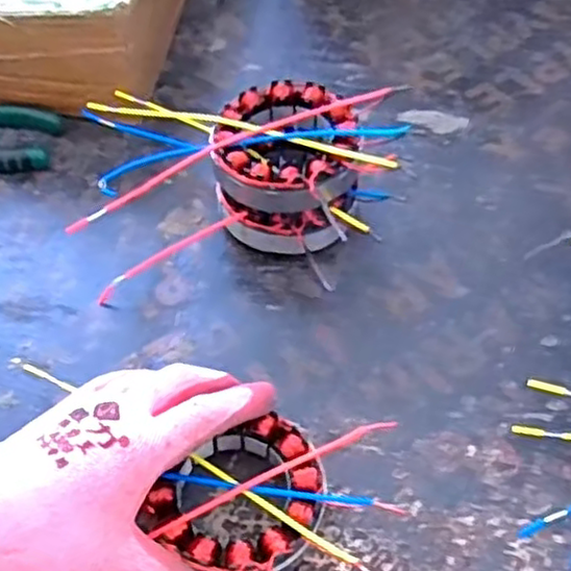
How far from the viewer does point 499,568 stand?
0.347 meters

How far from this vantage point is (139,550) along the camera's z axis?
29.5 cm

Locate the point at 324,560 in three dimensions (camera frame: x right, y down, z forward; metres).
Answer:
(0.019, 0.135, 0.346)

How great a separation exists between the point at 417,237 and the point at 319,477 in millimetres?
186

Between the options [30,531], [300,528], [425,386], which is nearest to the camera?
[30,531]

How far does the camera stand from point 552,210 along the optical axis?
1.575ft

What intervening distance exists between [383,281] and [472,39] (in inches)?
9.69

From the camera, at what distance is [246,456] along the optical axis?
0.382 meters

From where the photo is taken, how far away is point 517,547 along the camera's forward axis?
1.159ft

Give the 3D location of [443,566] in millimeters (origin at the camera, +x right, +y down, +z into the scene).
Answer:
(76, 137, 348)

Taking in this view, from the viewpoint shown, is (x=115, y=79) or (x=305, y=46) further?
(x=305, y=46)

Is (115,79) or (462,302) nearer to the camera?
(462,302)

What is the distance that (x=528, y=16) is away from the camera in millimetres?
602

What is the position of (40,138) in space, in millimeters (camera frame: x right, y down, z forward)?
(-177, -104, 523)

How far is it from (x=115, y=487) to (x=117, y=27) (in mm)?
301

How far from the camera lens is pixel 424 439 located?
0.387 meters

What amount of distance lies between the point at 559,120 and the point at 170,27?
29.2cm

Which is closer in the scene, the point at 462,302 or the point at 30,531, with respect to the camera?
the point at 30,531

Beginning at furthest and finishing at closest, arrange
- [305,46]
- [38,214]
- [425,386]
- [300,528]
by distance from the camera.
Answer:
[305,46] > [38,214] > [425,386] > [300,528]

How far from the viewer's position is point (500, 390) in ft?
1.326

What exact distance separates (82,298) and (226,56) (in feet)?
0.771

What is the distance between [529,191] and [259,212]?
0.588 feet

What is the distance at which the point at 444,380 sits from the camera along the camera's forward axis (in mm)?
409
